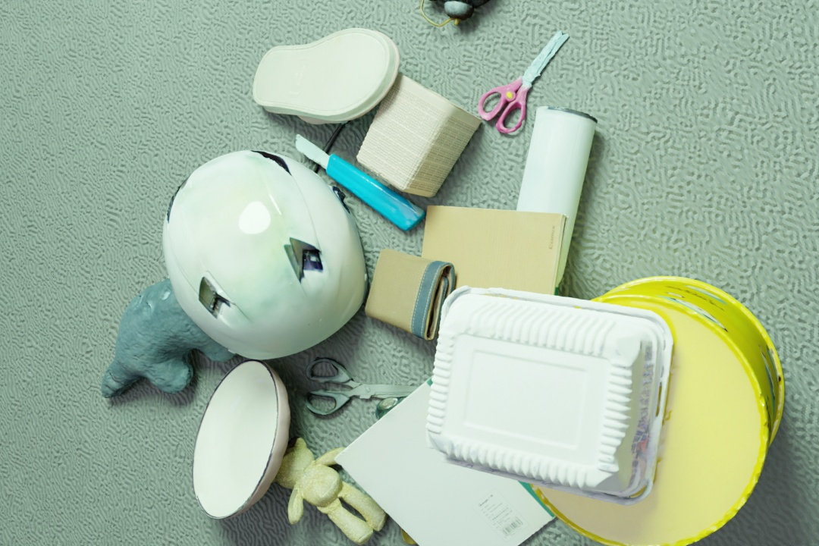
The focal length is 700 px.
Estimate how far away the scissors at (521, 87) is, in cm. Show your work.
Edge pixels: (558, 31), (503, 133)
Real size across the view ≈ 13.2 cm
Size in the image = √((558 − 503)² + (133 − 31)²) = 116 px
Depth = focal length × real size / size in the image = 700 × 13.2 / 116 = 79.7 cm
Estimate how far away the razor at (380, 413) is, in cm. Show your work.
Edge pixels: (391, 397), (403, 541)
Real size across the view ≈ 16.6 cm
Size in the image = √((403 − 391)² + (541 − 397)²) = 144 px
Depth = focal length × real size / size in the image = 700 × 16.6 / 144 = 80.7 cm
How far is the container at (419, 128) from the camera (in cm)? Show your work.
Edge pixels: (441, 96), (389, 185)
Real size across the view ≈ 11.8 cm
Size in the image = √((441 − 389)² + (185 − 96)²) = 103 px
Depth = focal length × real size / size in the image = 700 × 11.8 / 103 = 80.2 cm
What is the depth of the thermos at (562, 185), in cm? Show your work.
Edge pixels: (591, 116), (556, 288)
Real size across the view ≈ 18.9 cm
Size in the image = √((591 − 556)² + (288 − 116)²) = 176 px
Depth = focal length × real size / size in the image = 700 × 18.9 / 176 = 75.2 cm
